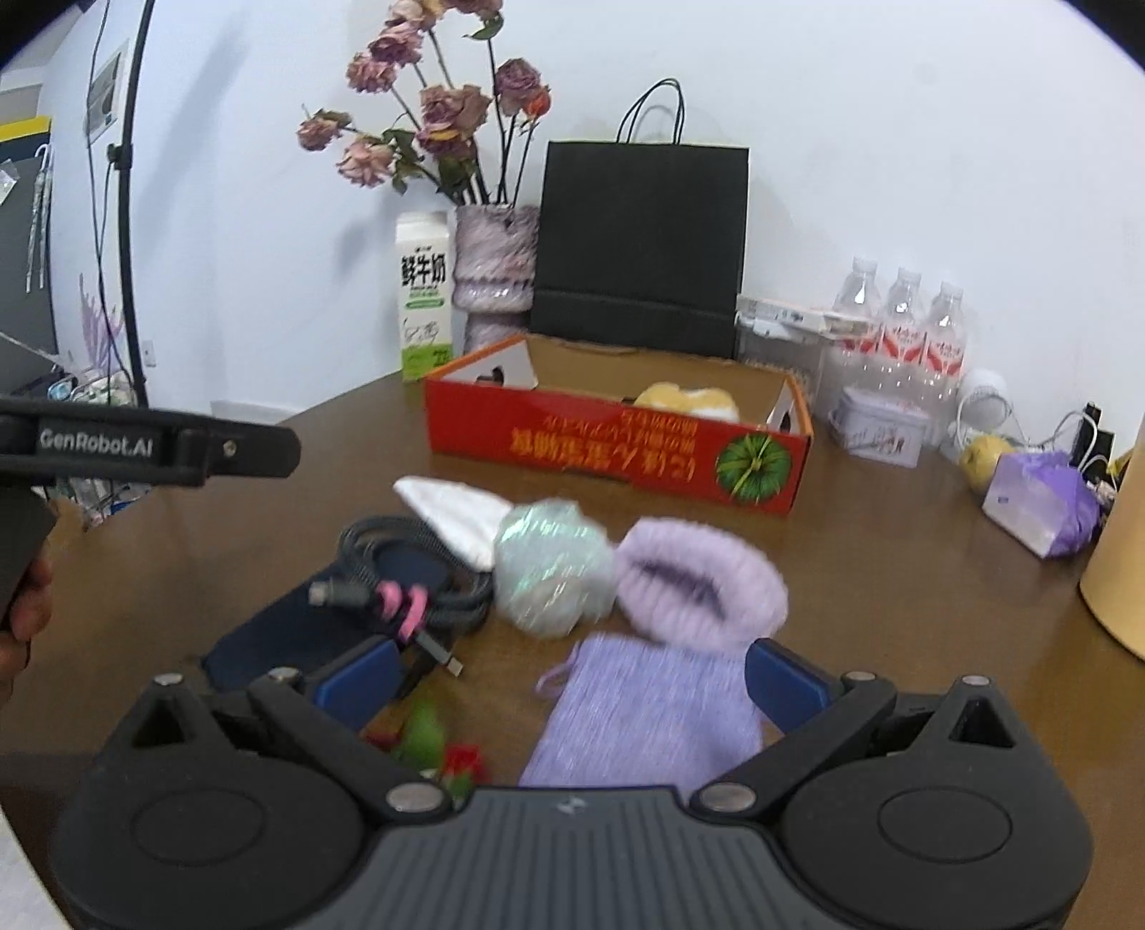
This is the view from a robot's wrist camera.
Question: In the camera's image, would moving the shiny ball straight to the right head it toward the dark pouch?
A. yes
B. no
Answer: B

Question: Picture this frame reflected across its vertical center line. On which side of the shiny ball, left or right, does the dark pouch land?
A. left
B. right
Answer: B

